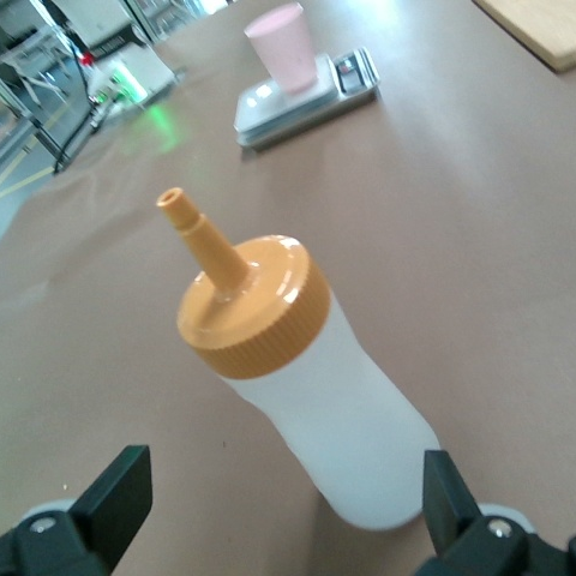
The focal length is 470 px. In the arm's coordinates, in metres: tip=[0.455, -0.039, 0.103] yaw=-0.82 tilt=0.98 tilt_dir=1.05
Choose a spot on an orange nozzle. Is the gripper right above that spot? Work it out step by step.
Orange nozzle: at (227, 269)
Going straight down, the gripper lands at: (388, 546)
Error right in the picture ≈ 0.007 m, ignoring height (the point only appears left of the landing spot because of the viewpoint)
Error up in the picture ≈ 0.036 m
Picture right, in the arm's axes = (cos(yaw), sin(yaw)) = (cos(-0.82), sin(-0.82)) = (0.682, -0.731)
Picture up, in the arm's axes = (-sin(yaw), cos(yaw)) = (0.731, 0.682)
Move = error right × picture right + error up × picture up = 0.007 × (0.682, -0.731) + 0.036 × (0.731, 0.682) = (0.031, 0.019) m
New position = tip + move = (0.455, -0.039) + (0.031, 0.019) = (0.486, -0.020) m
Distance to move = √(0.031² + 0.019²) = 0.036 m
Lined up (within 0.02 m)? 0.036 ≥ 0.02, so no
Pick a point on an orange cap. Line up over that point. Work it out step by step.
Orange cap: at (253, 311)
Going straight down, the gripper lands at: (388, 546)
Error right in the picture ≈ 0.013 m, ignoring height (the point only appears left of the landing spot because of the viewpoint)
Error up in the picture ≈ 0.022 m
Picture right, in the arm's axes = (cos(yaw), sin(yaw)) = (cos(-0.82), sin(-0.82)) = (0.682, -0.731)
Picture up, in the arm's axes = (-sin(yaw), cos(yaw)) = (0.731, 0.682)
Move = error right × picture right + error up × picture up = 0.013 × (0.682, -0.731) + 0.022 × (0.731, 0.682) = (0.025, 0.006) m
New position = tip + move = (0.455, -0.039) + (0.025, 0.006) = (0.480, -0.033) m
Distance to move = √(0.025² + 0.006²) = 0.026 m
Lined up to begin with (within 0.02 m)? 0.026 ≥ 0.02, so no
